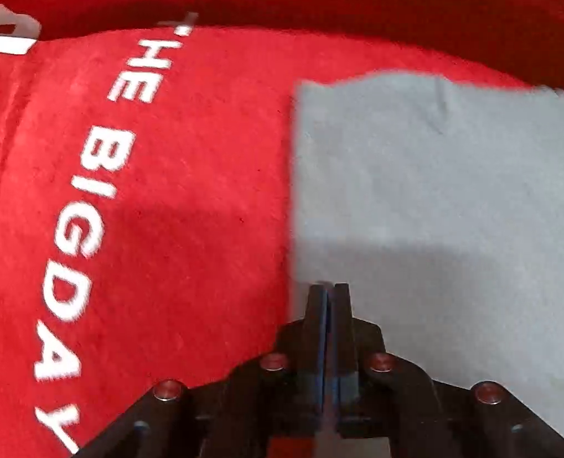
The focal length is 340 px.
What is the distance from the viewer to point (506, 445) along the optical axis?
0.138 ft

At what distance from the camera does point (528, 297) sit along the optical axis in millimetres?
178

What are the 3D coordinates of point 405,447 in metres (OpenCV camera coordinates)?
(0.020, 0.038, 0.047)

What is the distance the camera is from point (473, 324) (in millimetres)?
183

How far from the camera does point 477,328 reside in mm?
182

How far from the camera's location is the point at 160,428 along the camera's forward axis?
0.06 metres

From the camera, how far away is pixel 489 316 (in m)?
0.18

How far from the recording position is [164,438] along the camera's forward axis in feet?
0.18

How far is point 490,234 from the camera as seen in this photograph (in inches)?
7.63

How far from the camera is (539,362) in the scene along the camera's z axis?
166 mm
